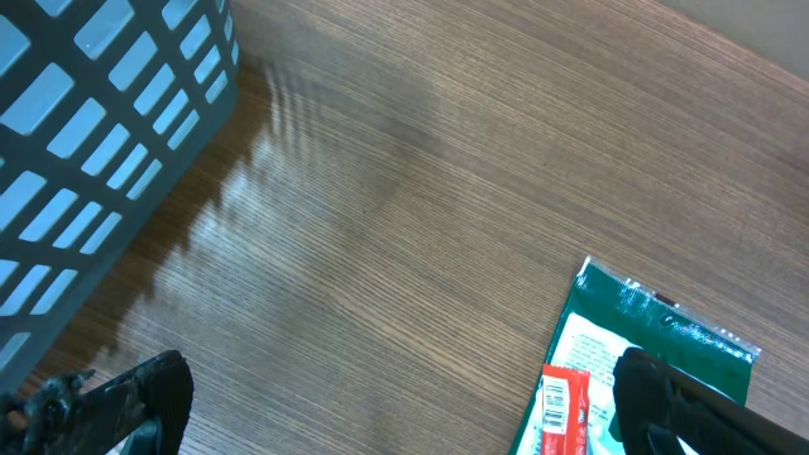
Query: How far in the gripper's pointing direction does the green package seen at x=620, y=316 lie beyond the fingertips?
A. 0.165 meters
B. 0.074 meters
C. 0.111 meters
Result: A. 0.165 meters
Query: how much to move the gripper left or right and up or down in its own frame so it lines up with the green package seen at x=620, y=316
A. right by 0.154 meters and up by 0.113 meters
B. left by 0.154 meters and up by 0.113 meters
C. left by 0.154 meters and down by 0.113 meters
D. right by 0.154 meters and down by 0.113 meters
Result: D. right by 0.154 meters and down by 0.113 meters
